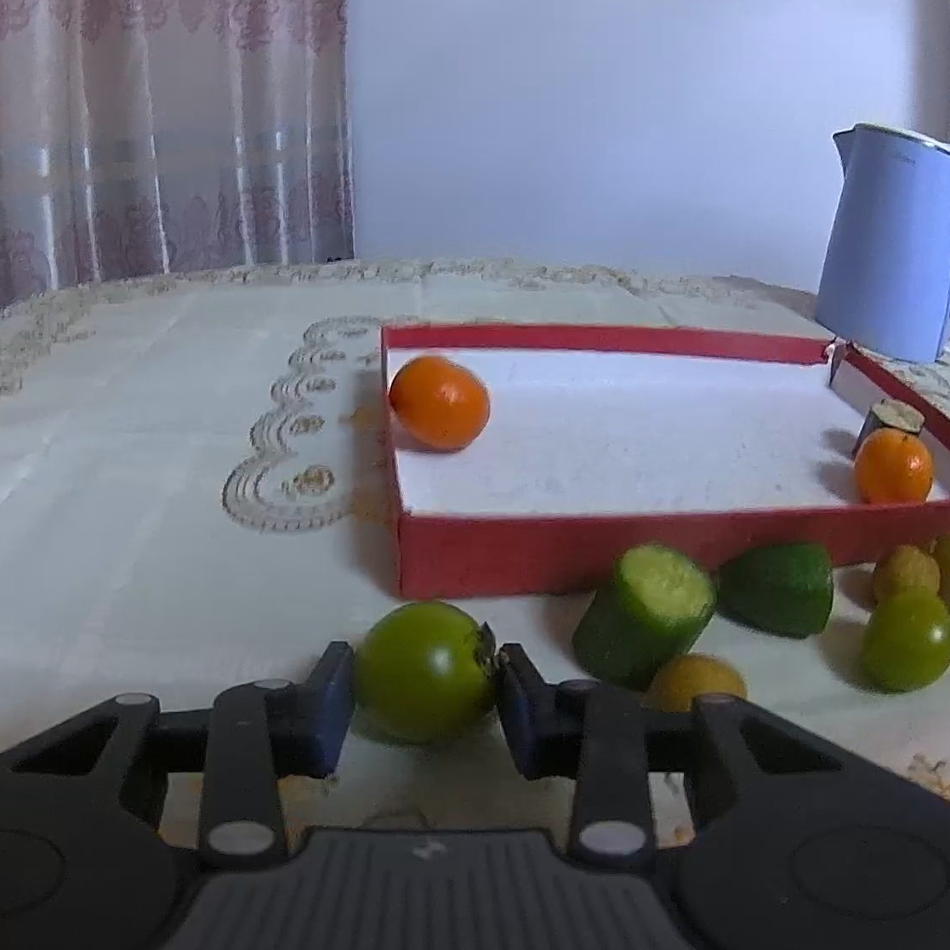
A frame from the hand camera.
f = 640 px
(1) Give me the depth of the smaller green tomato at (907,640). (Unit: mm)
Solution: Around 153 millimeters
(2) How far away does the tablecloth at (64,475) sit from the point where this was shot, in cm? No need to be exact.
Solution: Around 27 centimeters
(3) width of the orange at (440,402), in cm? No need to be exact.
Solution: Around 4 centimeters
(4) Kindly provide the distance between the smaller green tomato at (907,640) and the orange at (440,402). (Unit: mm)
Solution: Around 199 millimeters
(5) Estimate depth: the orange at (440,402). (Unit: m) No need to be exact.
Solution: Around 0.26 meters
